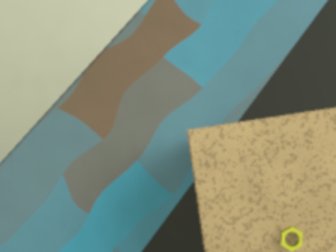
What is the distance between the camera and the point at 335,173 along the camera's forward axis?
10.61 inches

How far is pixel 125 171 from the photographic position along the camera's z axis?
1.187 feet

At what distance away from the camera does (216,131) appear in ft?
0.910

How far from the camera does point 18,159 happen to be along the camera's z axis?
0.370 m

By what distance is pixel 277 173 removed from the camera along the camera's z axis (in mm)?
273

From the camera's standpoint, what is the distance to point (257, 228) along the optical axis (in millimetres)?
273
